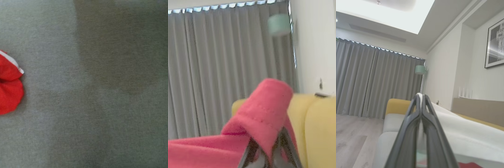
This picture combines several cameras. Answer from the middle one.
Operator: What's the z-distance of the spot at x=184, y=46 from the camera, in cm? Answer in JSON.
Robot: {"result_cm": 360.2}
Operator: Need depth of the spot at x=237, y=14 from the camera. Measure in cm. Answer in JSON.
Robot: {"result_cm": 360.9}
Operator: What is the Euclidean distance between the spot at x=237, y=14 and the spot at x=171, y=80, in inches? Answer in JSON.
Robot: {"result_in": 54.9}
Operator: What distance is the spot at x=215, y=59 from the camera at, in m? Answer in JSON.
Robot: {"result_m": 3.574}
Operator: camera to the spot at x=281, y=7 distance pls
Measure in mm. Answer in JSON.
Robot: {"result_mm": 3591}
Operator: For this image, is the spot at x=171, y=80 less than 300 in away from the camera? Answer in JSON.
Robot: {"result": true}
